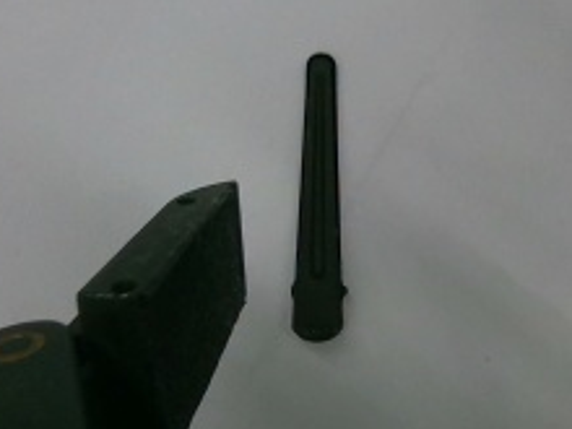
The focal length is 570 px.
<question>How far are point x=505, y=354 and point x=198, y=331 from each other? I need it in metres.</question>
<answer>0.101</answer>
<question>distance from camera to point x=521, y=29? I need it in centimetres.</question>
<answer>15.9</answer>
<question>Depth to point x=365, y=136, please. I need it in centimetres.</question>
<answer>15.8</answer>
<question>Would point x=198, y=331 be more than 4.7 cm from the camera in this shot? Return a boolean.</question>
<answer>true</answer>
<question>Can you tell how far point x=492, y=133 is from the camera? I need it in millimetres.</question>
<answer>157</answer>
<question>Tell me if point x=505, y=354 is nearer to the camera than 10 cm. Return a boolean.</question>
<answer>false</answer>
